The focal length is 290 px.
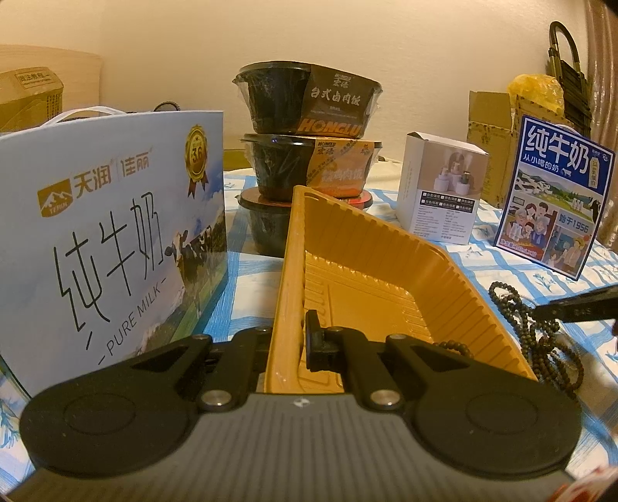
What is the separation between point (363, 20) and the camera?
960mm

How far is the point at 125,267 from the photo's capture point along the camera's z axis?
13.5 cm

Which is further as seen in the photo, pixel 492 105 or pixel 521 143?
pixel 492 105

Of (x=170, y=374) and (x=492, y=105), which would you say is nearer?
(x=170, y=374)

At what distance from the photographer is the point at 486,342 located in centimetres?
21.2

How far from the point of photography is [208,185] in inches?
9.97

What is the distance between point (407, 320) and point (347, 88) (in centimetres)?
28.7

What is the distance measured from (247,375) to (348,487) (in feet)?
0.137

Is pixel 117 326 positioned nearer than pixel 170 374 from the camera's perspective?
No

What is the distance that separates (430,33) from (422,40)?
68 millimetres

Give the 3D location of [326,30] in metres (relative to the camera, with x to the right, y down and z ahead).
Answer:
(0.112, -0.917, 0.978)

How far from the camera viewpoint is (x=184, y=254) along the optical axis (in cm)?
21.3

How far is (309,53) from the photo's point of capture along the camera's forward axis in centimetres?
102.4

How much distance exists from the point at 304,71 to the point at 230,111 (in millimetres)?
959

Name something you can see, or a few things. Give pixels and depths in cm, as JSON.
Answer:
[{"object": "pale blue milk carton case", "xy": [108, 231], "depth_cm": 11.9}, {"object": "yellow plastic tray", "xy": [386, 270], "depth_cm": 34.1}]

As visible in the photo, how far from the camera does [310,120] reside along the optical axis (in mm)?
322

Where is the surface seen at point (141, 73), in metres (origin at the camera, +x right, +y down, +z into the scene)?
(-0.701, -0.758, 0.965)

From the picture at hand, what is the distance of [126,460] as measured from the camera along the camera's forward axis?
0.033 metres
